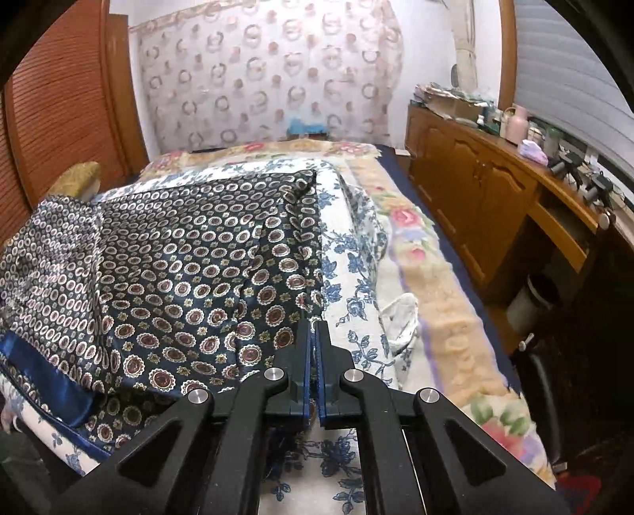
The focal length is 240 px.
Pixel (438, 229) is at a depth of 735 millimeters.
In camera coordinates, pixel (264, 71) has a depth of 1505 millimeters.
The camera is separated from pixel (475, 157) by 986 millimeters.
Comparing pixel (461, 86) with pixel (206, 328), the nearer to the camera is pixel (206, 328).
Pixel (208, 329) sits 156 millimeters from the camera.
Pixel (235, 316) is at a depth of 162 millimeters.
